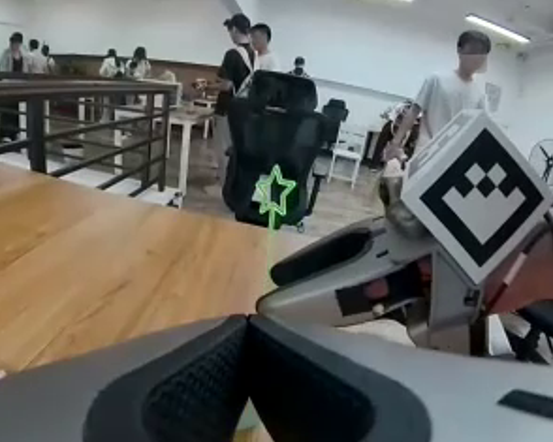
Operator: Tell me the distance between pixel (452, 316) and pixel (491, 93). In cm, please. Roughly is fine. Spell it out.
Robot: six hundred twenty-one centimetres
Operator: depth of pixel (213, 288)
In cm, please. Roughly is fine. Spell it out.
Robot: forty-three centimetres
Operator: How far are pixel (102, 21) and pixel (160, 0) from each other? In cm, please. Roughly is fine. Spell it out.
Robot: one hundred twenty-seven centimetres
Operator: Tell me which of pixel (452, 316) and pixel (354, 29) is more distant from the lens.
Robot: pixel (354, 29)
